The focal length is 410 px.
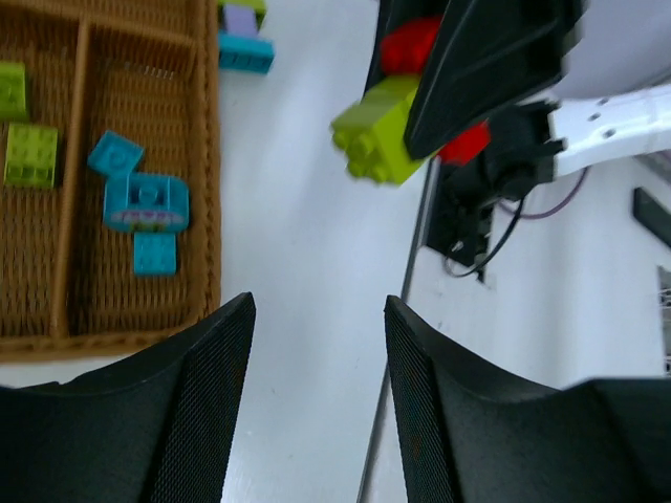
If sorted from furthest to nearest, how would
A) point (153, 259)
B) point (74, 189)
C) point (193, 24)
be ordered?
point (193, 24) → point (153, 259) → point (74, 189)

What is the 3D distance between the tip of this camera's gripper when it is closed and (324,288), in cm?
27.7

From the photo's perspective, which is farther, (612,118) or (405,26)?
(612,118)

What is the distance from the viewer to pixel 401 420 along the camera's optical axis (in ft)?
0.385

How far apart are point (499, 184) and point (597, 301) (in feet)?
1.105

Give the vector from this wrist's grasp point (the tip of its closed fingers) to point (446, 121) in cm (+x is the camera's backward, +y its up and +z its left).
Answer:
(-2.8, 7.5, -5.4)

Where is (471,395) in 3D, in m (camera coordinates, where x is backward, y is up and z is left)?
(-0.061, -0.021, -0.021)

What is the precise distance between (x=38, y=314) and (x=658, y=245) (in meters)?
0.954

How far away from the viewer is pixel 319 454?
37.7cm

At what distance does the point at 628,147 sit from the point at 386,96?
0.330 meters

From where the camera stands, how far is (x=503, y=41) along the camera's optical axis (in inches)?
6.82

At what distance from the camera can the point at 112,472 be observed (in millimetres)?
62

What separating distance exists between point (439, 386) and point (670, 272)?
91.2cm

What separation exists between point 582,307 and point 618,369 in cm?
10.8

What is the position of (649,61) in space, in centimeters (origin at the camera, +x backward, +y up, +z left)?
(-60.8, 28.9, -47.2)

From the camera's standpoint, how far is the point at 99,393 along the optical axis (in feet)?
0.199

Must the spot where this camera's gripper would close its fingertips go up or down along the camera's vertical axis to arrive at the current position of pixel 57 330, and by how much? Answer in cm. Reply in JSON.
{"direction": "down", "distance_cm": 3.1}

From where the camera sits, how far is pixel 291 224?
428mm

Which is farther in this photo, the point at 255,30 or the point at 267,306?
the point at 255,30

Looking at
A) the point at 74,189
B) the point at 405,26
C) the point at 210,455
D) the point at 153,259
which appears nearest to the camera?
the point at 210,455

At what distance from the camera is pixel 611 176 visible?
0.755 m

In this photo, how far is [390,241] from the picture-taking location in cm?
48.1

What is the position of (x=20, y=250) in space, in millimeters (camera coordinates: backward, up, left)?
(-309, 2, 239)

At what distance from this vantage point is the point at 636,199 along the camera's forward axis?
0.761 m

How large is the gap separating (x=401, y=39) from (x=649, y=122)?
1.041 ft

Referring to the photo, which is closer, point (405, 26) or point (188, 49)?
point (405, 26)

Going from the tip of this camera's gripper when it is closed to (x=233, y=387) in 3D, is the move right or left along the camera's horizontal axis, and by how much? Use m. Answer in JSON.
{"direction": "left", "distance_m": 0.024}
